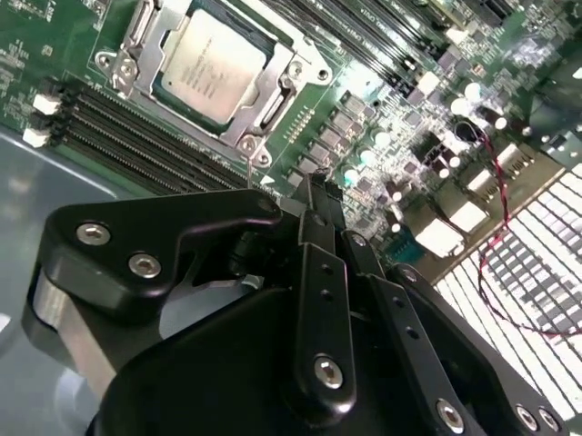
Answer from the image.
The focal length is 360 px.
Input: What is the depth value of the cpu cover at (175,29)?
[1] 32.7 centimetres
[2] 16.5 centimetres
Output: 2
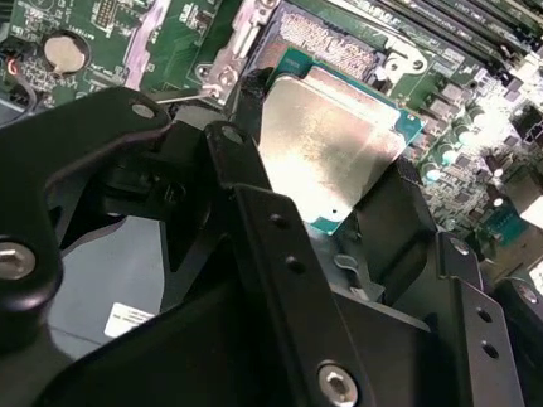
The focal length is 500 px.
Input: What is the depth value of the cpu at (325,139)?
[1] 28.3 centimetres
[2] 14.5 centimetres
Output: 2
